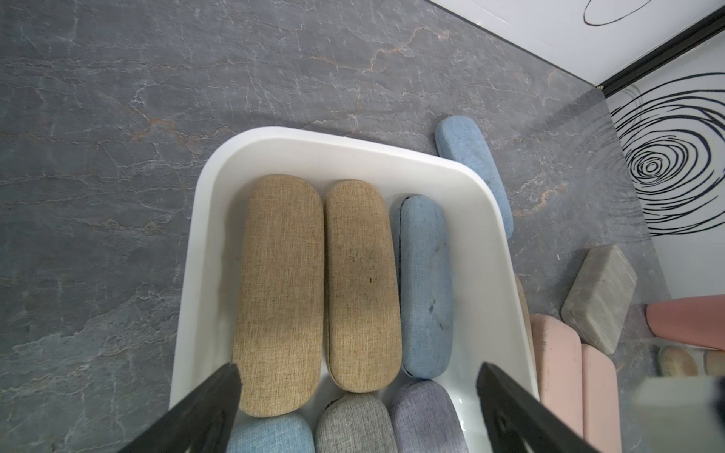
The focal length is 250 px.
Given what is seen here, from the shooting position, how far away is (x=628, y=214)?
50.5cm

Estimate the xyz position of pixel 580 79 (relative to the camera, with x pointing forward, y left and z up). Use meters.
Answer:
(0.585, -0.508, 0.322)

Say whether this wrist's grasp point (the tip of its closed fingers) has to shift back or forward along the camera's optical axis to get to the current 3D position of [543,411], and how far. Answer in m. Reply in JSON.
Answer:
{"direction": "back", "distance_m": 0.027}

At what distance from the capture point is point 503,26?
1.617ft

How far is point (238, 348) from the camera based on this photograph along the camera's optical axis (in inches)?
6.40

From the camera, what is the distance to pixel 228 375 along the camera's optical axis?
8.6cm

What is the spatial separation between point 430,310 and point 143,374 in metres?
0.214

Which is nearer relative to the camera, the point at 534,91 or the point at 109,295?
the point at 109,295

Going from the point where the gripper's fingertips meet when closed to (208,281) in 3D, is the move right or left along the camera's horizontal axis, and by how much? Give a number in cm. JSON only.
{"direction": "left", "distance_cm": 8.7}

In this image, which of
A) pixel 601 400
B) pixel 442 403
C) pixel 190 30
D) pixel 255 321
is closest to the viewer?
pixel 255 321

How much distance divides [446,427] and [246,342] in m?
0.172

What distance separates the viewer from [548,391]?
0.262 metres

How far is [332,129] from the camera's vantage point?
0.906ft

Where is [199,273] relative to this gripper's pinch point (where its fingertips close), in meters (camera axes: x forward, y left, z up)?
(0.038, 0.085, 0.028)

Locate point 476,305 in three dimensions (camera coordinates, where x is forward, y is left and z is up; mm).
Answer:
(251, -115, -72)

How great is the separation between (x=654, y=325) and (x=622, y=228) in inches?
6.42

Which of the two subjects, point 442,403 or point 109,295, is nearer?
point 109,295

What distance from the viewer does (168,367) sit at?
17.4 cm

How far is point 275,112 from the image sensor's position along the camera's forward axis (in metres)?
0.254

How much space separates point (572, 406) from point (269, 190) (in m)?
0.372

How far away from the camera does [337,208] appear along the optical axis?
0.211 metres

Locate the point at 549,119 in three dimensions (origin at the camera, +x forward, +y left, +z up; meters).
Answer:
(0.473, -0.354, 0.190)

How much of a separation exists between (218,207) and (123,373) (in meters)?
0.121

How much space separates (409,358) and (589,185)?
497 mm

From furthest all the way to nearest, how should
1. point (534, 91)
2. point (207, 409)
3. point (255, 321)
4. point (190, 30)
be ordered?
1. point (534, 91)
2. point (190, 30)
3. point (255, 321)
4. point (207, 409)

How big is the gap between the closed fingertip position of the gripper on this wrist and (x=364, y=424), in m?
0.117
